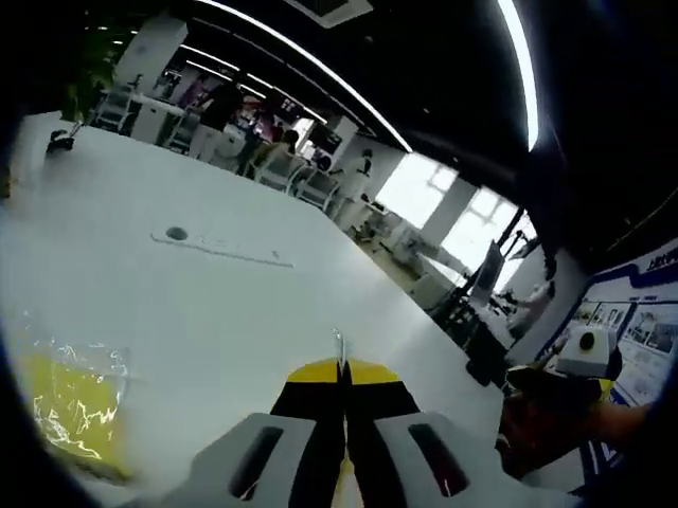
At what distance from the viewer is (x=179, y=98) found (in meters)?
2.802

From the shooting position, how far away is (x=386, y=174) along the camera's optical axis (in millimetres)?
5701

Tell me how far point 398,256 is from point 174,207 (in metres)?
4.879

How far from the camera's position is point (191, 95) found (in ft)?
9.140

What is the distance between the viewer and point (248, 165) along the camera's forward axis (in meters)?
2.434

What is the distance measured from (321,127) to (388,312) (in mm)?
3437

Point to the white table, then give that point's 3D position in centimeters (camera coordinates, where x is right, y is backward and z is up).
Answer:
[244,307], at (-13.8, -28.5, -7.5)

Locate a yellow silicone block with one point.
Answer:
[68,407]

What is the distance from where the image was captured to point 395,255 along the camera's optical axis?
5.015 metres

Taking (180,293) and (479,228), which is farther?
(479,228)

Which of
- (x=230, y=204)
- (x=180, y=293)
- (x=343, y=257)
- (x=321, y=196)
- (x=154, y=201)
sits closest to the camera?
(x=180, y=293)

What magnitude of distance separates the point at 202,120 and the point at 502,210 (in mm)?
5412

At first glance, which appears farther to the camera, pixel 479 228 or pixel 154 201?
pixel 479 228

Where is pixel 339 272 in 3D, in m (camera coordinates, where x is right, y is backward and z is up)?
(-0.010, -0.594, -0.050)

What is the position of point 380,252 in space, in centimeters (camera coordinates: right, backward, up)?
(82.0, -487.3, 2.7)

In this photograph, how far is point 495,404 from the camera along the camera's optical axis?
0.380 metres

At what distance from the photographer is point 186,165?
59.0 centimetres

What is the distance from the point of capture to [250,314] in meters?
0.282

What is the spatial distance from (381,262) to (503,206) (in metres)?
2.986
